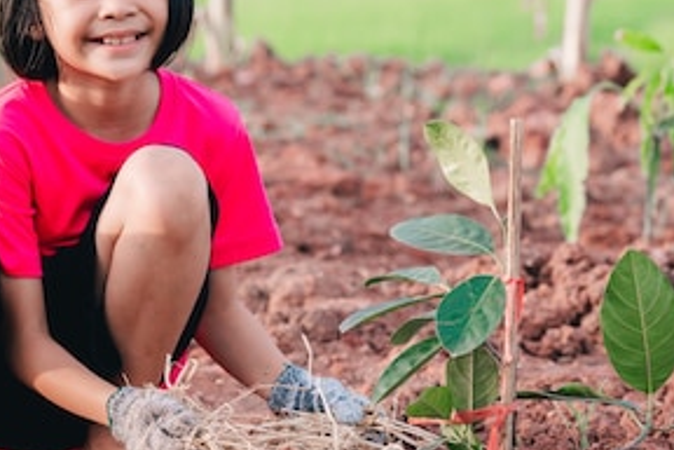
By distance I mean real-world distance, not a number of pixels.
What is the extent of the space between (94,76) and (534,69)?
4.01 m

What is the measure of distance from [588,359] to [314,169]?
5.64 ft

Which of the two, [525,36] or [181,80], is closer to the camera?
[181,80]

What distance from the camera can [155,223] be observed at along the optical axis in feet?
7.45

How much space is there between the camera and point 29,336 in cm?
234

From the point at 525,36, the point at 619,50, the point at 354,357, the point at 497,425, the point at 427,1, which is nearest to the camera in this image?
the point at 497,425

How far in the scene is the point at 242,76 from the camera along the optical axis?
621cm

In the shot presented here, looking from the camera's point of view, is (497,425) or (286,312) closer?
(497,425)

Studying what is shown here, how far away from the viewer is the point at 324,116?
561cm

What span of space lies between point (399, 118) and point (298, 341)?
2.54 meters

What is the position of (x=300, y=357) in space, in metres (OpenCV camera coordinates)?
(-0.07, 0.25, 3.07)

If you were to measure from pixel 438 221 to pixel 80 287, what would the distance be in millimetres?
607

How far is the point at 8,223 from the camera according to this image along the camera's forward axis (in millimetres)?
2315

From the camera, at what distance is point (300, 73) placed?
6336 millimetres

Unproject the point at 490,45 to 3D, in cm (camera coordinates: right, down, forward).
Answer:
(74, -86, 770)

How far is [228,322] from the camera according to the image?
2.56 metres

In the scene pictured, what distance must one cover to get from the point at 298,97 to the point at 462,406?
3913 millimetres

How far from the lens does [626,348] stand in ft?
6.84

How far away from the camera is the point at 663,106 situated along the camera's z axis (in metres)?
4.16

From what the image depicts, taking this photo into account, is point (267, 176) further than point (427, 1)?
No

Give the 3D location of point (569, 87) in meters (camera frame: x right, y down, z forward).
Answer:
(0.84, -0.49, 5.73)

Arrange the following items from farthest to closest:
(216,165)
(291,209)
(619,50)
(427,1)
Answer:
(427,1), (619,50), (291,209), (216,165)

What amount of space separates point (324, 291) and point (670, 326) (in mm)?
1471
